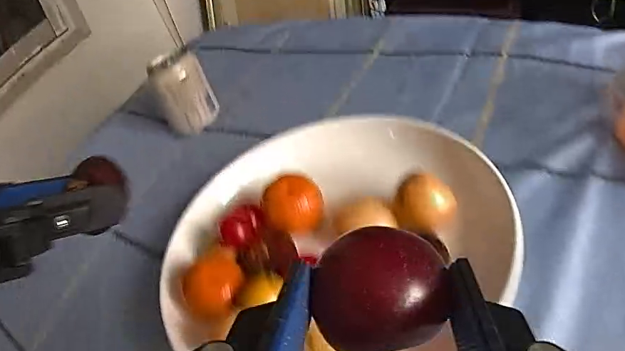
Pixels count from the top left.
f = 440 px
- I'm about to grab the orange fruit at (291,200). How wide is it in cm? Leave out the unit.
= 4.6
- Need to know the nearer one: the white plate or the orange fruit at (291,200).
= orange fruit
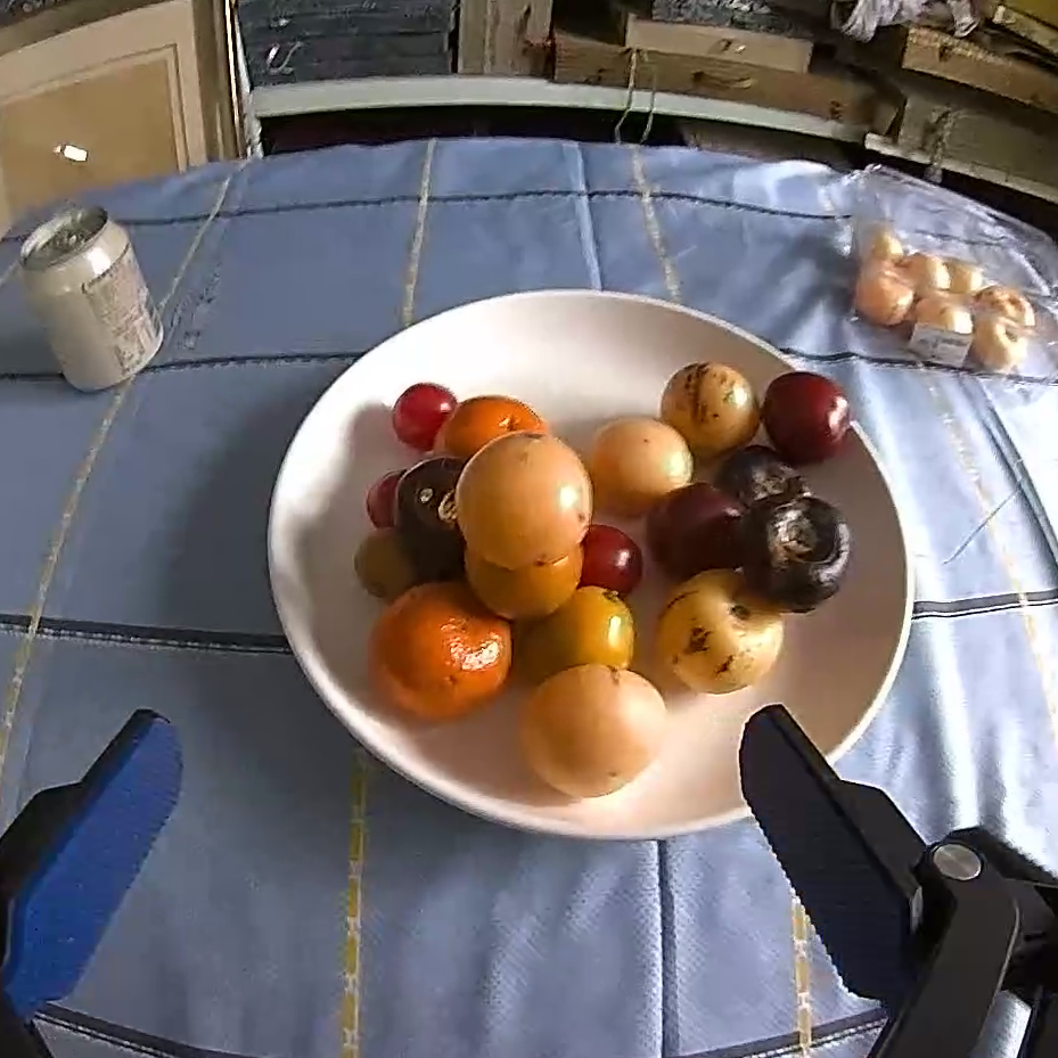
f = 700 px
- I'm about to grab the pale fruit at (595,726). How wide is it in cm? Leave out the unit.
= 4.3
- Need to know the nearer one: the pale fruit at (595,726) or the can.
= pale fruit
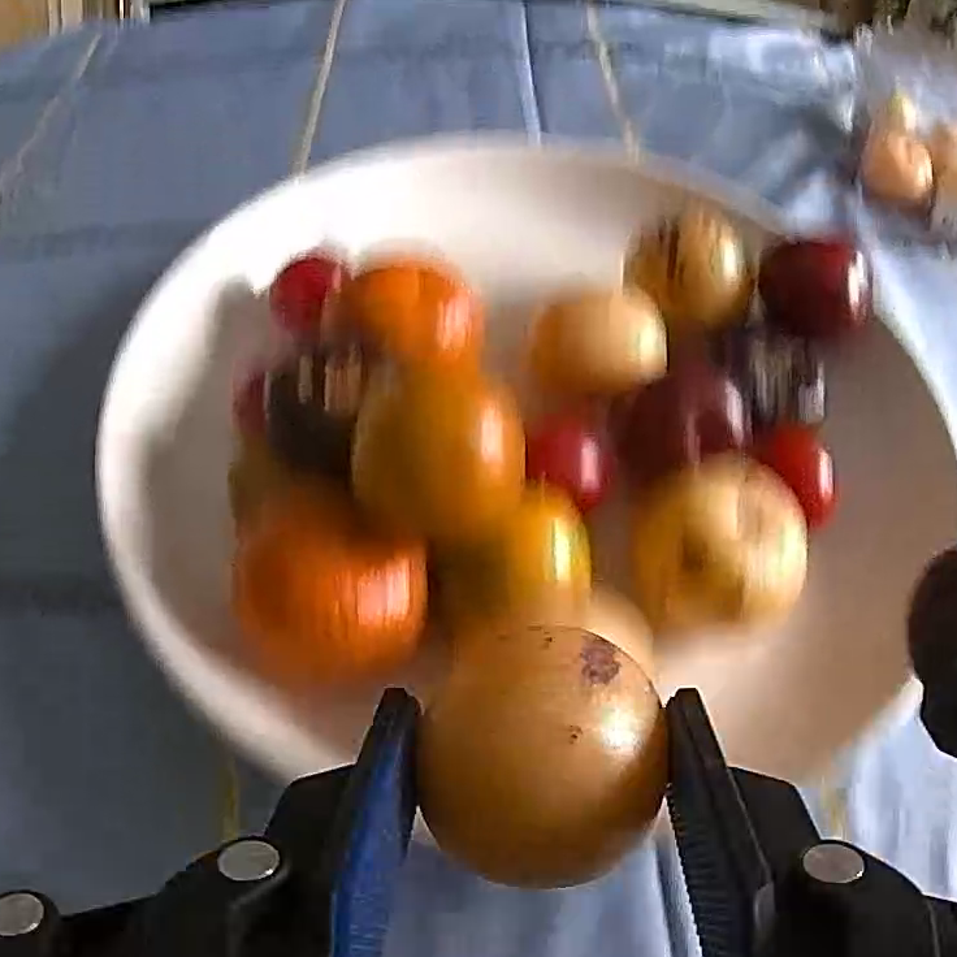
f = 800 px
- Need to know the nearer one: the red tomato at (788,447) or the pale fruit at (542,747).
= pale fruit
